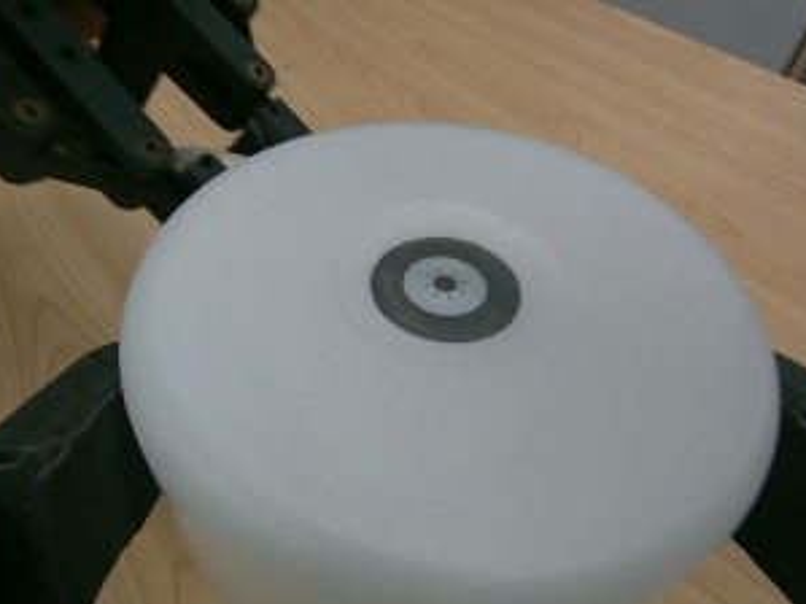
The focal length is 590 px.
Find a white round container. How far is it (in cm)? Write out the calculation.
Location: (448, 373)
Edge pixels: (125, 385), (775, 385)
Apparent size = 775 - 125 = 650 px
True size ~ 7.2 cm
Distance from the camera = focal length * true size / apparent size = 590 * 7.2 / 650 = 6.5 cm
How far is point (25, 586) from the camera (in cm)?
6.1
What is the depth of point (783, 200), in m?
0.298
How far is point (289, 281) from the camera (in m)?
0.069
